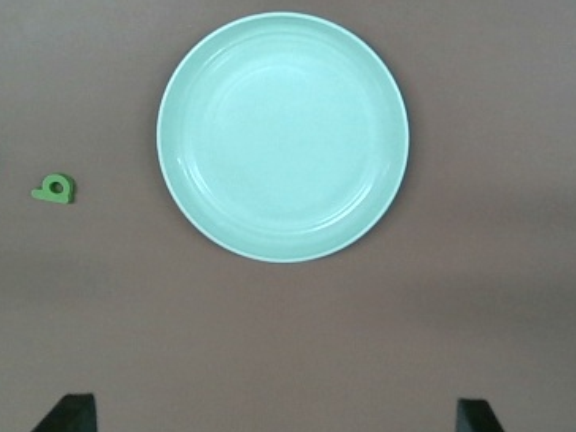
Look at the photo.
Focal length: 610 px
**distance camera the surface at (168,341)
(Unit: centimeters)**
56.2 centimeters.

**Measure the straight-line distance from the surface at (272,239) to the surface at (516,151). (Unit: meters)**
0.216 meters.

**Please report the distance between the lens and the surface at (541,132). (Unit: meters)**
0.490 meters.

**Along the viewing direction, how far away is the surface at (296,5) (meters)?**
0.481 meters.

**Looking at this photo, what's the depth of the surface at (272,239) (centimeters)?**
51.8 centimeters.

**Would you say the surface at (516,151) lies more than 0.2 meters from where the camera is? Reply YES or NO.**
YES.

